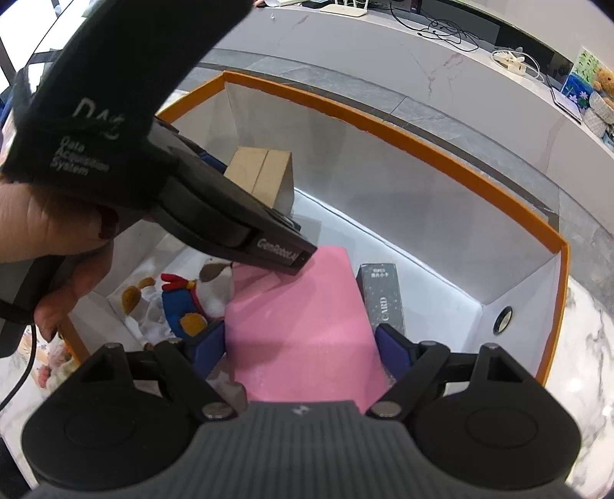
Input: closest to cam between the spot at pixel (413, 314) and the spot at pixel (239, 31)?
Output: spot at pixel (413, 314)
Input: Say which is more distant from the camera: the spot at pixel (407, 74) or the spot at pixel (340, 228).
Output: spot at pixel (407, 74)
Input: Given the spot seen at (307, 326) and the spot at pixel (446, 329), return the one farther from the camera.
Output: spot at pixel (446, 329)
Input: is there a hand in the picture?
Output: yes, on the left side
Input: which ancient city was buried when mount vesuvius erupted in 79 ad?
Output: pompeii
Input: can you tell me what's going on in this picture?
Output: a hand-held black gripper is holding a pink item over a white bin with an orange-brown rim that has soft toys and small boxes in it.
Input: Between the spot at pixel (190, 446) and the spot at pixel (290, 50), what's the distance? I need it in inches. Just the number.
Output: 63.1
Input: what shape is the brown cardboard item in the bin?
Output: it's a box shape with flat sides and straight edges.
